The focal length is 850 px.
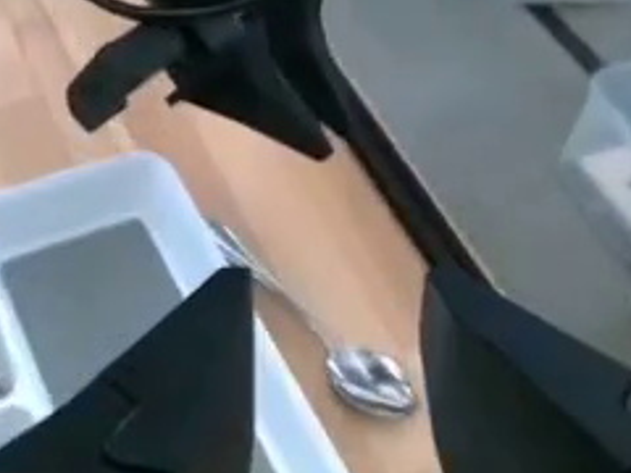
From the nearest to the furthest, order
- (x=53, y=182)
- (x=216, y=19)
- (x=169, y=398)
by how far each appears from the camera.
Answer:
1. (x=169, y=398)
2. (x=216, y=19)
3. (x=53, y=182)

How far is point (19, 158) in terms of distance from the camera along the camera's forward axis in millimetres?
553

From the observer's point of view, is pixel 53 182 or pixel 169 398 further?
pixel 53 182

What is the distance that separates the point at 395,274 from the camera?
0.567 metres

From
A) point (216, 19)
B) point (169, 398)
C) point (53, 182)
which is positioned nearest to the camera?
point (169, 398)

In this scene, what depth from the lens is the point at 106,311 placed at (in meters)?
0.506

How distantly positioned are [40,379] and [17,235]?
0.315ft

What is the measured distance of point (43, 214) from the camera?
507 millimetres

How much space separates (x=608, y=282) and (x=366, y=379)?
4.272 feet

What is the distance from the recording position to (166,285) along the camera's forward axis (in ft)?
1.721

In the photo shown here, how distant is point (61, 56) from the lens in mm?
611

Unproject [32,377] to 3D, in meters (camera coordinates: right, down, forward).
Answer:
(-0.147, 0.072, 0.437)

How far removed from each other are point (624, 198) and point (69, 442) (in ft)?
5.850

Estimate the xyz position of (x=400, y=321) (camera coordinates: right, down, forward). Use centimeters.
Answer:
(5.3, 5.3, 54.8)

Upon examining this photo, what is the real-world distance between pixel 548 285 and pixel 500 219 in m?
0.160

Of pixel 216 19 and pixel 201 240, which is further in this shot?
pixel 201 240

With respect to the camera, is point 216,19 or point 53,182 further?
point 53,182

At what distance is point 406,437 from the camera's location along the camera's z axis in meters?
0.505

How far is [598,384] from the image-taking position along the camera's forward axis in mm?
75

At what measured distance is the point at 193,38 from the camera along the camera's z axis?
1.206ft

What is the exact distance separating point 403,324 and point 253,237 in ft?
0.363

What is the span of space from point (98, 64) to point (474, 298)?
0.275m

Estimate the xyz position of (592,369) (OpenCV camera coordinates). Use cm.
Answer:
(2.4, 1.2, 7.8)
